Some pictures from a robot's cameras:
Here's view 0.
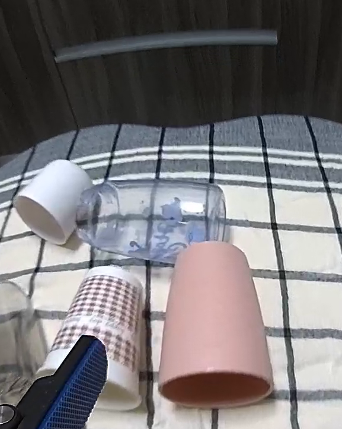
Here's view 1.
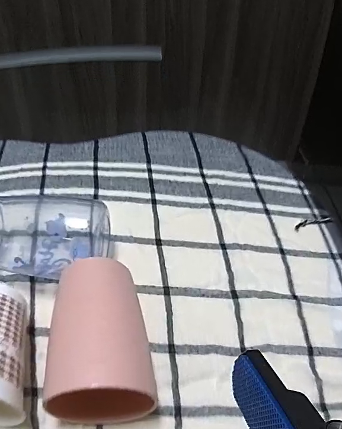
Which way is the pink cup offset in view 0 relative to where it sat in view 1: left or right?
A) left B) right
B

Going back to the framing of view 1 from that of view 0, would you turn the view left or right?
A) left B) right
B

